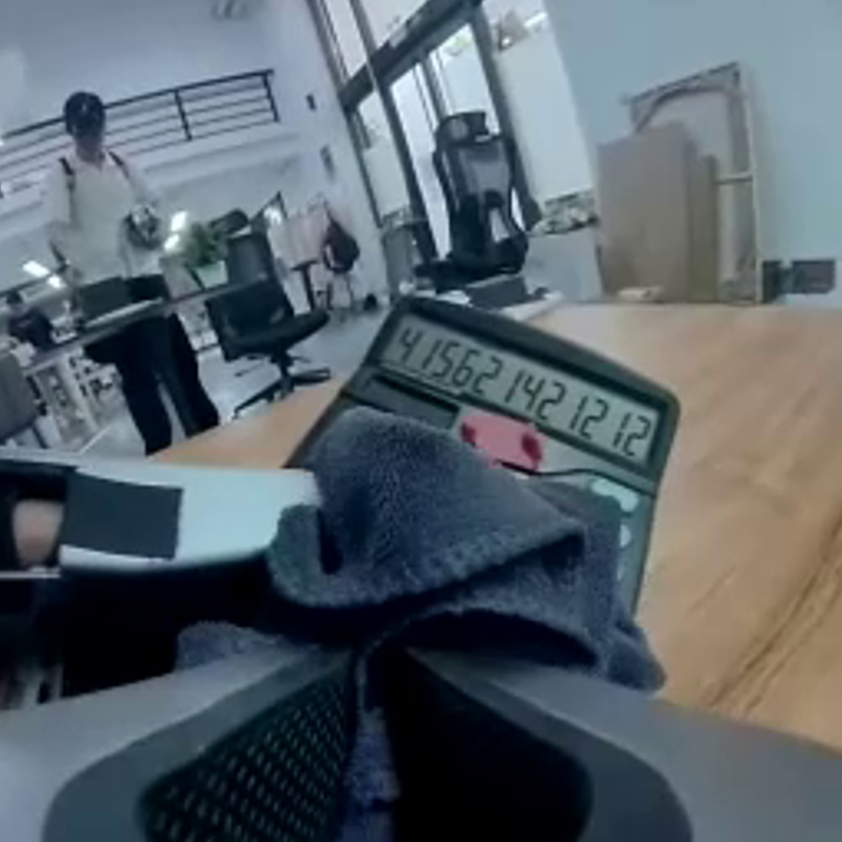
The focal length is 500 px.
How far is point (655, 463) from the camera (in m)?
0.161
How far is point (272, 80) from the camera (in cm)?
566.0
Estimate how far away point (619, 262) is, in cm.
275.3
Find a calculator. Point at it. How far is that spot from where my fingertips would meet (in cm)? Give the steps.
Where the fingertips would meet: at (351, 638), depth: about 10.7 cm
Calculator: at (526, 394), depth: about 17.4 cm
Ahead = object depth - fingertip depth = 17.4 - 10.7 = 6.7 cm
Right of the fingertips: about 5.9 cm
Down from the fingertips: about -5.6 cm
Total distance = sqrt(ahead^2 + right^2 + down^2) = sqrt(6.7^2 + 5.9^2 + (-5.6)^2) = 10.5 cm
